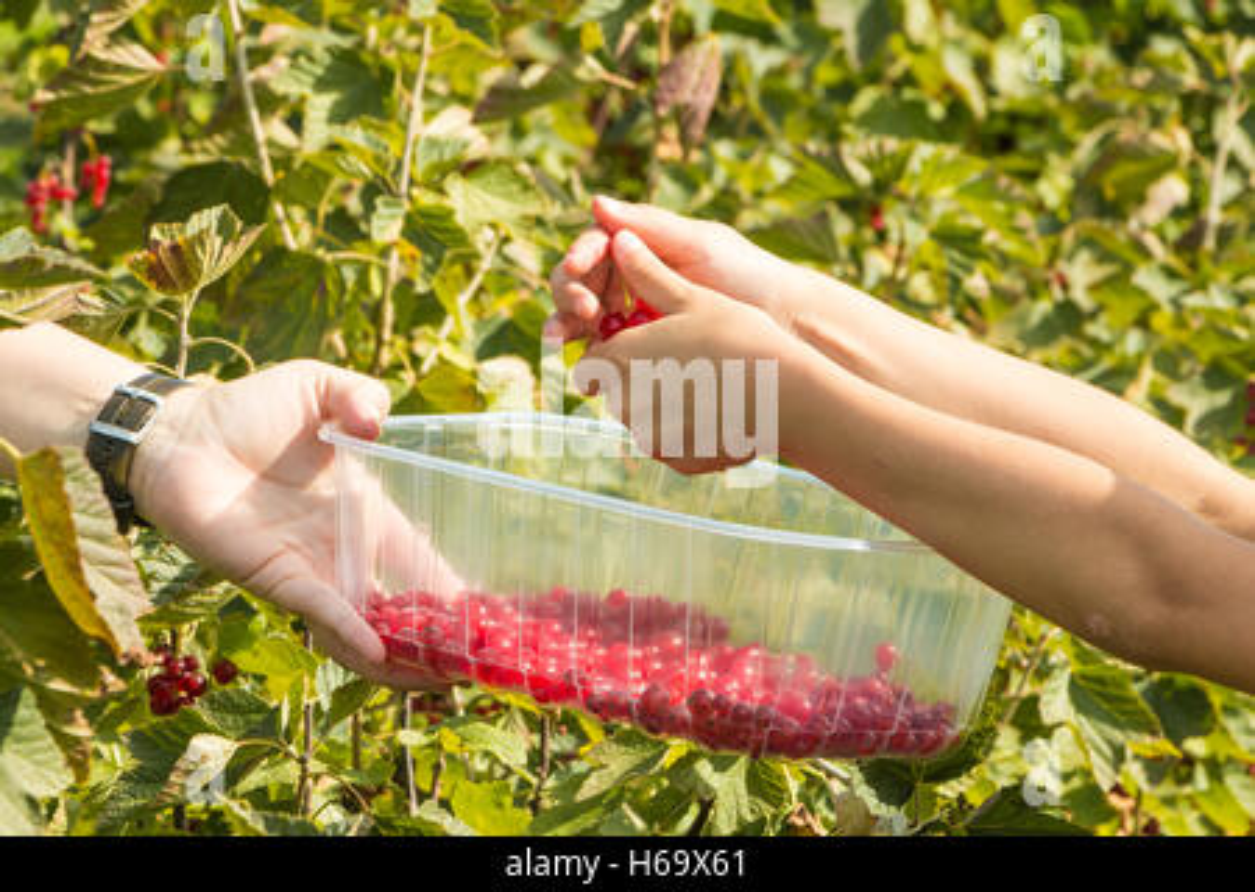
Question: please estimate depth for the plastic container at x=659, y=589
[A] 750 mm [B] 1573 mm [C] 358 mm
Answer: [A] 750 mm

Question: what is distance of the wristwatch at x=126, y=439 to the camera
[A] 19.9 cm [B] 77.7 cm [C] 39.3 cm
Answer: [B] 77.7 cm

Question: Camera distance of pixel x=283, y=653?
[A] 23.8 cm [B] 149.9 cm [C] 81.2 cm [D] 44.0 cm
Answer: [C] 81.2 cm

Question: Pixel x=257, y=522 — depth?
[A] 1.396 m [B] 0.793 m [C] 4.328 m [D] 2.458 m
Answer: [B] 0.793 m

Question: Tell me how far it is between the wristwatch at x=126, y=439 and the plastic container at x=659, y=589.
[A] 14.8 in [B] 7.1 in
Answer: [B] 7.1 in

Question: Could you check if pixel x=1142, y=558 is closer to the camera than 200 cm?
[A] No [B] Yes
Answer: [B] Yes

